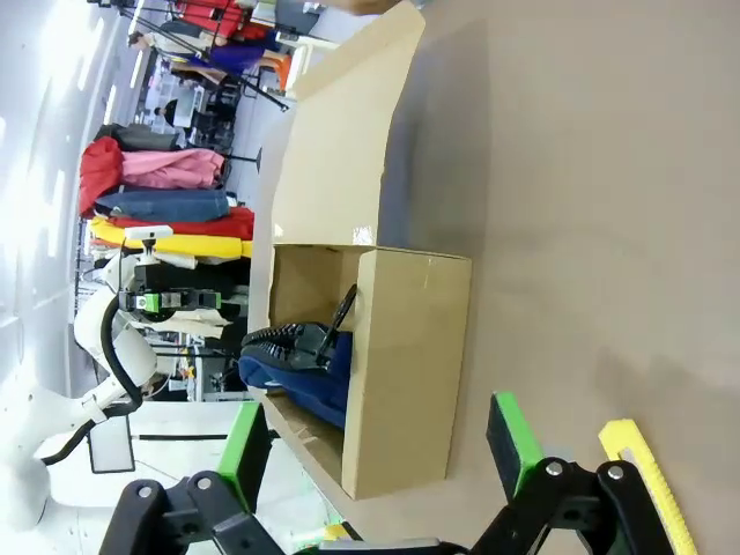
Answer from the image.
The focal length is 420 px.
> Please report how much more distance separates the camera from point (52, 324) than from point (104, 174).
About 267.2 centimeters
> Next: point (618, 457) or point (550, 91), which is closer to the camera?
Point (618, 457)
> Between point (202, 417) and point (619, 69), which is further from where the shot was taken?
Point (202, 417)
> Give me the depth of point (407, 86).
About 39.2 centimeters
